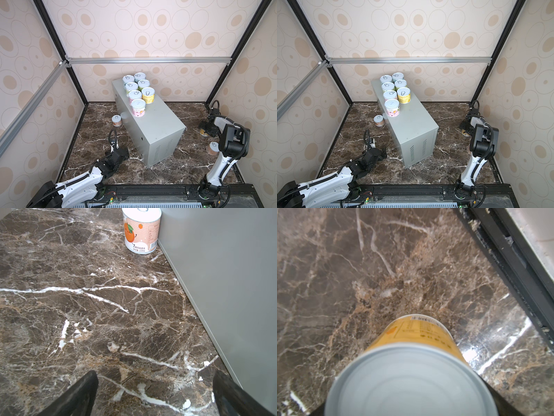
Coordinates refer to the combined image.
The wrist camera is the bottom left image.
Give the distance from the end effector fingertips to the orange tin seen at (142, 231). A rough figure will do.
9 in
